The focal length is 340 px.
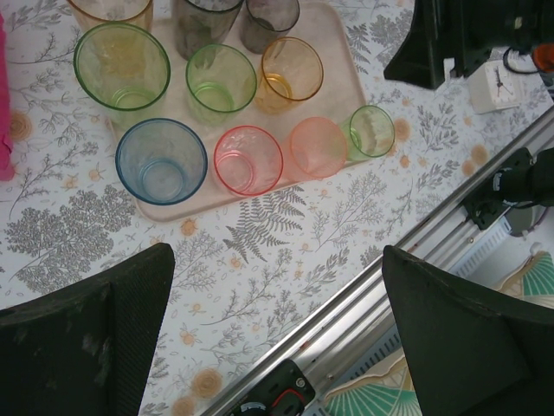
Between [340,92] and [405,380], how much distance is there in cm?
42.9

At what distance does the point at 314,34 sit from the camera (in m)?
0.538

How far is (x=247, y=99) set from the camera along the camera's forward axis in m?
0.420

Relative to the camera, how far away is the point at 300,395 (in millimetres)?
482

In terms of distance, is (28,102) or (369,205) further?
(369,205)

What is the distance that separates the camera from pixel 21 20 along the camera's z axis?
0.414 m

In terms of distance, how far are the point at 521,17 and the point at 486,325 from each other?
31.5cm

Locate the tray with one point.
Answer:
(195,204)

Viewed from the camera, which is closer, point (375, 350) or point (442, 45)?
point (442, 45)

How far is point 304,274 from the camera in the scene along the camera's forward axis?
1.667 feet

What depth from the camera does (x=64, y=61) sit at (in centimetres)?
42.5

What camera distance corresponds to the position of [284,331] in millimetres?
492

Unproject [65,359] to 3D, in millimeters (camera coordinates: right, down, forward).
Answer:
(-46, 33, 73)

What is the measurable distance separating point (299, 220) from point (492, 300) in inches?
16.84

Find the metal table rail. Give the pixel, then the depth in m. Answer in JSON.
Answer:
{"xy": [363, 303], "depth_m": 0.537}

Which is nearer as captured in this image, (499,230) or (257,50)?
(257,50)

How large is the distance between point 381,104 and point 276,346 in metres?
0.423

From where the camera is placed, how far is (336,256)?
52.6 cm

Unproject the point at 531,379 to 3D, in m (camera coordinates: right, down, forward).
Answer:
(0.048, 0.031, 0.062)
